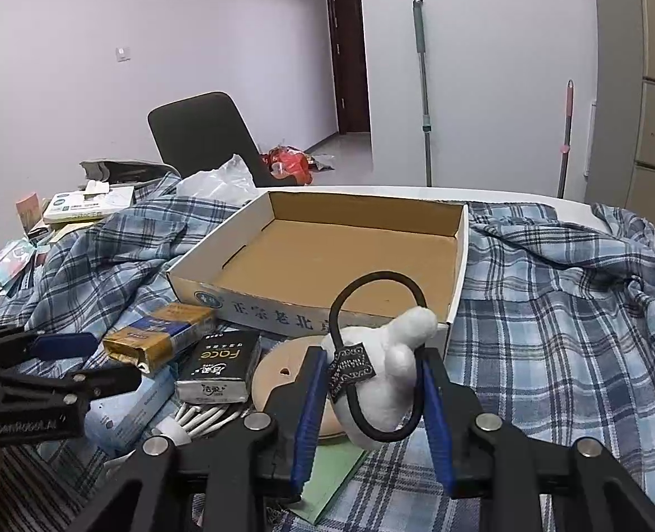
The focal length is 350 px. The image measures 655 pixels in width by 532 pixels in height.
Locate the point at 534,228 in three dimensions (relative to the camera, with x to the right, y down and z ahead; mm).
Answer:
(213, -40, 310)

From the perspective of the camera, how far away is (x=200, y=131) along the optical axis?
0.971 metres

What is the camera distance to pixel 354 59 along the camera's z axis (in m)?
3.595

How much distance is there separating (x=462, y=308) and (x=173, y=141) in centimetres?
105.8

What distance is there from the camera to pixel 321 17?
3.268m

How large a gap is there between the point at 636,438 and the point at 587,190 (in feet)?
4.527

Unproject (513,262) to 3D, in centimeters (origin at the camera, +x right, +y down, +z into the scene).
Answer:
(18.3, -0.3, 30.7)

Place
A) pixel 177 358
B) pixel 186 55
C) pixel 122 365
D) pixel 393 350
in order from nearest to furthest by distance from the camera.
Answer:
pixel 393 350 → pixel 122 365 → pixel 177 358 → pixel 186 55

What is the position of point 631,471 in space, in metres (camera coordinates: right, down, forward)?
(0.168, 0.120, 0.110)

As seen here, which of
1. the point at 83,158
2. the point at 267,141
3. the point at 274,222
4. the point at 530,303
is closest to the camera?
the point at 530,303

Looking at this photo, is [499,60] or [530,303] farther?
[499,60]

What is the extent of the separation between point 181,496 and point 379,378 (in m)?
0.069

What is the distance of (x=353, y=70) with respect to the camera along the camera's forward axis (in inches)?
144.89

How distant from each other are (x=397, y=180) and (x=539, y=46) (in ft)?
2.838

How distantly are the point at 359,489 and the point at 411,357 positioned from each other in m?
0.110

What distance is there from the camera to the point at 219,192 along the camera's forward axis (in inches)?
19.01

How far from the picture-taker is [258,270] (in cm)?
34.8

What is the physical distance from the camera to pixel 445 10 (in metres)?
1.004

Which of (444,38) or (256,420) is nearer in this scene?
(256,420)

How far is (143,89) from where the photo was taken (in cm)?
160.2

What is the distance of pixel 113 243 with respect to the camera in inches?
14.76

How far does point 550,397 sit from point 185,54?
2.452 meters

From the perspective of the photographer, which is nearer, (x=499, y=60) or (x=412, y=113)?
(x=499, y=60)
